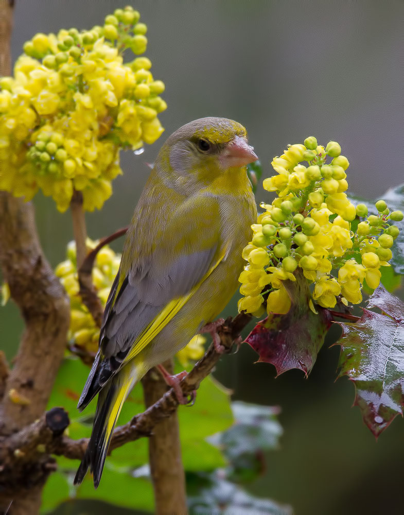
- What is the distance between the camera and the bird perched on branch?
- The camera is 319 mm from the bird perched on branch.
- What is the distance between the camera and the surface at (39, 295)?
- The camera is 337 mm from the surface at (39, 295).
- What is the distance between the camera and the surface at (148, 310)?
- The camera is 319 mm from the surface at (148, 310).
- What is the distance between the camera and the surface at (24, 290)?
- The camera is 338 mm from the surface at (24, 290).
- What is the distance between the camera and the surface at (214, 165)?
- The camera is 331 mm from the surface at (214, 165).
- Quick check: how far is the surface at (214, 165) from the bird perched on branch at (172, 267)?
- About 42 mm apart.
